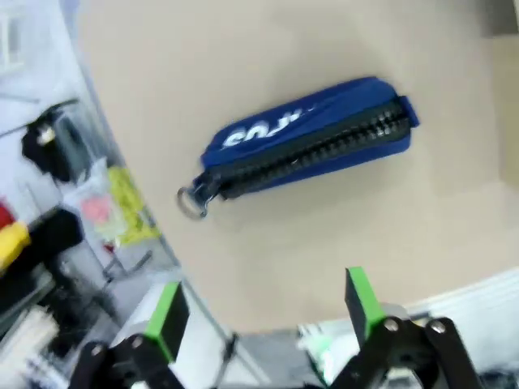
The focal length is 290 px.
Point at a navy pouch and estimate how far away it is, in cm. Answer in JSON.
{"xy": [355, 121], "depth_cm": 22.2}
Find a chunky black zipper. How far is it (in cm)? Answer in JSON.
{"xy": [381, 125], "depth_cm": 22.3}
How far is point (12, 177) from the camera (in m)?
1.39
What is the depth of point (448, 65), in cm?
25.2
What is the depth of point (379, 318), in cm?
10.1
